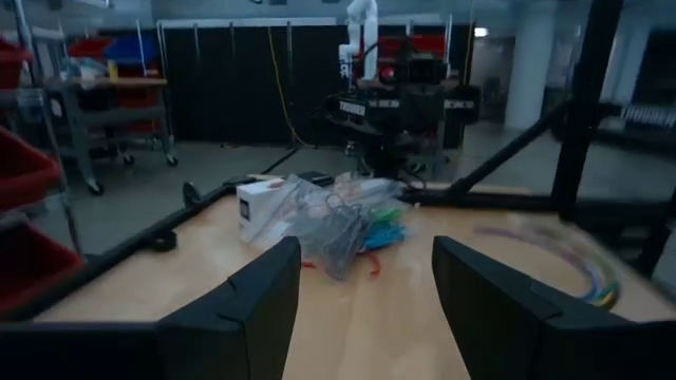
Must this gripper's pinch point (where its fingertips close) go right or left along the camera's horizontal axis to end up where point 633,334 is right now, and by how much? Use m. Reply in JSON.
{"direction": "right", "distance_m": 0.027}

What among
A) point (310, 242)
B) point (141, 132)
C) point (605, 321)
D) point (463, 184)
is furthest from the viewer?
point (141, 132)

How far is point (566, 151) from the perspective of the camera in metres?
0.66

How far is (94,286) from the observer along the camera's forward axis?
44.2 cm

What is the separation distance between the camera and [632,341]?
0.142 feet

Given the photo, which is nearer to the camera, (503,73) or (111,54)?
(111,54)

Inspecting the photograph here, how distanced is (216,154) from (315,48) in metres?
1.80

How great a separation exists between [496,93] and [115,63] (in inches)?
174.30

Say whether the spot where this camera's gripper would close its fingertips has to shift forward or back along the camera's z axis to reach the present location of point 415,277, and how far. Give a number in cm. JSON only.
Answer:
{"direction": "forward", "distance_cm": 35.7}

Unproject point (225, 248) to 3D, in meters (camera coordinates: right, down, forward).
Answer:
(-0.184, 0.088, 0.545)

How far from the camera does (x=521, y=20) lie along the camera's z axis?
413.3 centimetres

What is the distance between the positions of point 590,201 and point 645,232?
0.383ft

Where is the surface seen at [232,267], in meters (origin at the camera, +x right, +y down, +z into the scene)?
(-0.155, 0.107, 0.491)

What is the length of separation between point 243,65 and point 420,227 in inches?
168.87

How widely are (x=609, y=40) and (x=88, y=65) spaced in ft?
13.16

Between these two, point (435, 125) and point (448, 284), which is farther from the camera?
point (435, 125)

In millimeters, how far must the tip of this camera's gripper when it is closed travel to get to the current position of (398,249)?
449

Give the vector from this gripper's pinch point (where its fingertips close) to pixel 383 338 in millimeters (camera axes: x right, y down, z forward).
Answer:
(35, 132, 244)

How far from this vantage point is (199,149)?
14.981 feet

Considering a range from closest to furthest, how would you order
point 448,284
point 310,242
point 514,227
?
point 448,284, point 310,242, point 514,227

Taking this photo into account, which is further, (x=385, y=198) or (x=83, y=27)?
(x=83, y=27)

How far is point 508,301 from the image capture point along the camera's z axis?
0.224 ft

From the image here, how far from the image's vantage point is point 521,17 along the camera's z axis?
4125 millimetres

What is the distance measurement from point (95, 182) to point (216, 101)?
1946 mm

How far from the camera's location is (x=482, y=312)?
7.8 cm

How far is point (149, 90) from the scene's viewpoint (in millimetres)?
3736

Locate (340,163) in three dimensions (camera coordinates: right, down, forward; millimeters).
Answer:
(1, -323, 3674)
